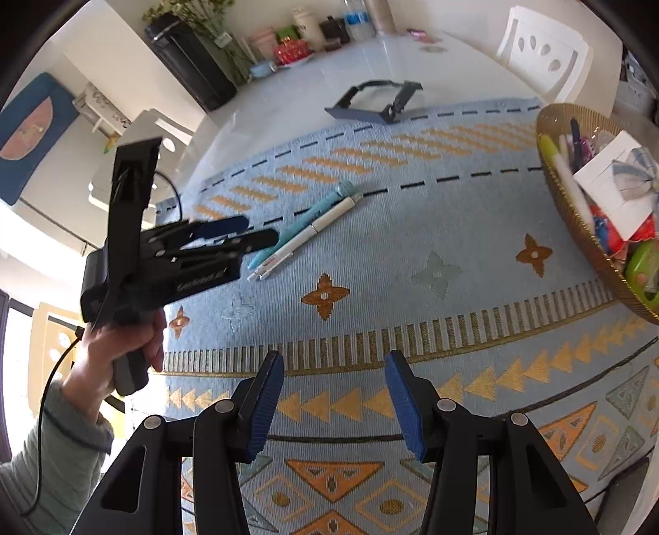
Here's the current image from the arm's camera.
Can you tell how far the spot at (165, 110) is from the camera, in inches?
19.1 in
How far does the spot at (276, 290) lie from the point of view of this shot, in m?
0.247 m
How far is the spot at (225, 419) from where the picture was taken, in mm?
70 mm
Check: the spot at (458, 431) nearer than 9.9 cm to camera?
Yes
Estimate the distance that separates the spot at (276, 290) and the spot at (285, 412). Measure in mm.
117 mm
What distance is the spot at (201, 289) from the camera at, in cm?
15.4 cm
